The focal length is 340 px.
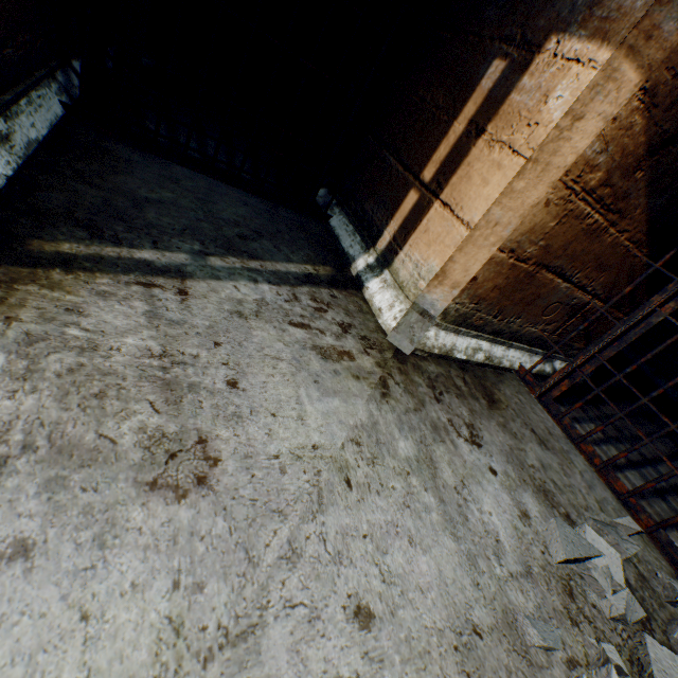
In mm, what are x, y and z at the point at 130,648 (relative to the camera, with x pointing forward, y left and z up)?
(545, 335, -499)

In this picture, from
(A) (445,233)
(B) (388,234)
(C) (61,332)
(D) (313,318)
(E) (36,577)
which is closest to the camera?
(E) (36,577)

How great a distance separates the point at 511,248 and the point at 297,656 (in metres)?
1.60

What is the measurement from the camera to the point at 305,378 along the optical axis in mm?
1203

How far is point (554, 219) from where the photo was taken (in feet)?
4.87

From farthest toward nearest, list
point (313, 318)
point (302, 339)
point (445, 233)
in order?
point (445, 233)
point (313, 318)
point (302, 339)

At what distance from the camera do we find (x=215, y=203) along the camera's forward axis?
6.01 ft

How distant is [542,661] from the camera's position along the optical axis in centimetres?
89

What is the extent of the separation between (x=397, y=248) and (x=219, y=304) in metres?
1.09

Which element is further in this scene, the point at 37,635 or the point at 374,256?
the point at 374,256

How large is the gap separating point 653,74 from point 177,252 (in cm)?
181

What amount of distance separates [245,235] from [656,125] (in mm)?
1770

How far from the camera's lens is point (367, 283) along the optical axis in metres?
1.96

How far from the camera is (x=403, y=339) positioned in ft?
5.51

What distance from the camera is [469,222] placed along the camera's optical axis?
5.06 feet

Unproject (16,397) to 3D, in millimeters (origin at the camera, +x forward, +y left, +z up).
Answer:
(716, 681, -124)

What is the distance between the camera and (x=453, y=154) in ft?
5.49

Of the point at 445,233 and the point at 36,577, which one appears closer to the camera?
the point at 36,577

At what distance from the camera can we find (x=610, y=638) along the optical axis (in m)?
1.05

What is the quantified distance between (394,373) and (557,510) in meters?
0.86

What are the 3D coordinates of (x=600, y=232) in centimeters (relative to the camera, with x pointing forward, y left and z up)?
(164, -126, 51)

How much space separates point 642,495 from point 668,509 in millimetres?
222

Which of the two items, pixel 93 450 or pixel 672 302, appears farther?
pixel 672 302
